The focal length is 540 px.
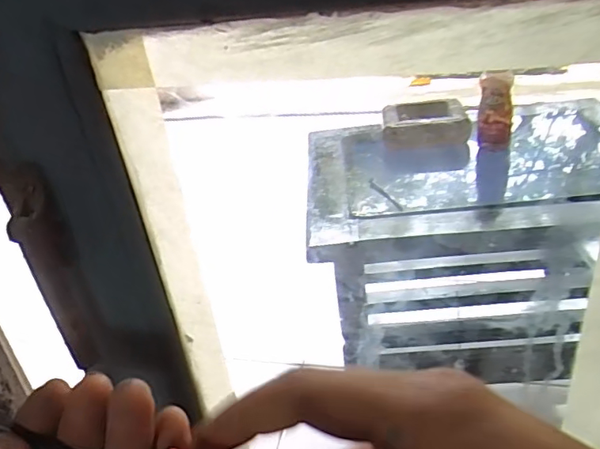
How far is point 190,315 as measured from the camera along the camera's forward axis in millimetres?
273

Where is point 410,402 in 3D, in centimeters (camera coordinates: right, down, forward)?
(2.9, 4.7, 14.2)

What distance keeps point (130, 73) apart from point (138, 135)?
0.03 metres

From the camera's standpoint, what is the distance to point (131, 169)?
231 millimetres

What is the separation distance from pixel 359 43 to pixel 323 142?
0.83m

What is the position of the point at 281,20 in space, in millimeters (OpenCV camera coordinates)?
(-6, -70, 184)

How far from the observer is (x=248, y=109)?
9.093ft

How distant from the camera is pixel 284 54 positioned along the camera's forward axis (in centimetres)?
19.0

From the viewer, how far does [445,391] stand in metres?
0.14

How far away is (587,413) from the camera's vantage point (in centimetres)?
25.4

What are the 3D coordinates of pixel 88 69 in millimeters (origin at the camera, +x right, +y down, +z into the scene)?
(-82, -60, 208)

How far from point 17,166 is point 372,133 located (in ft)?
2.75

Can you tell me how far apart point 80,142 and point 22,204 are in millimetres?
41

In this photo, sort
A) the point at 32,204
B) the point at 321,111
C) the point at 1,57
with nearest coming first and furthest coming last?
the point at 1,57, the point at 32,204, the point at 321,111

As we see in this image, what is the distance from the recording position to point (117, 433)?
0.558 ft

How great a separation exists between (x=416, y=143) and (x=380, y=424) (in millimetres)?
827

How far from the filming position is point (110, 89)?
21.2 cm

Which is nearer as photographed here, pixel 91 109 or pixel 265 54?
pixel 265 54

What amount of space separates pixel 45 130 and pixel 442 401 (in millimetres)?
184

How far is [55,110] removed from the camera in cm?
21.5

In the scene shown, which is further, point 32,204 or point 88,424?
point 32,204

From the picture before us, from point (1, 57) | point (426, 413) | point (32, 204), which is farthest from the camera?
point (32, 204)

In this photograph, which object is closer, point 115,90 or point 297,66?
point 297,66
